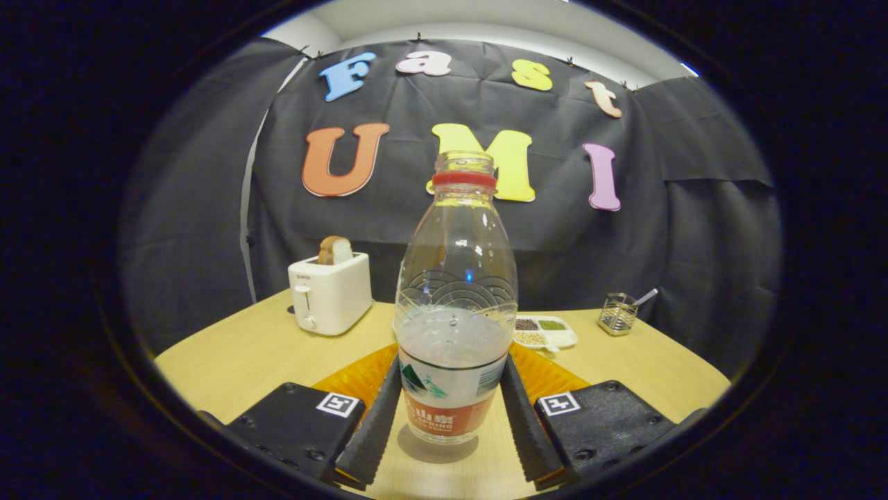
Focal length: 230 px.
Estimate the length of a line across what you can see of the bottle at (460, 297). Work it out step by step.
Real size: about 5.4 cm
Edge pixels: (396, 293), (517, 302)
Apparent size = sqrt((517 - 396)^2 + (302 - 293)^2) = 121 px
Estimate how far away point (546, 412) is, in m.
0.057
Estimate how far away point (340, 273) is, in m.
0.403
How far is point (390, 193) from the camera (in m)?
0.633
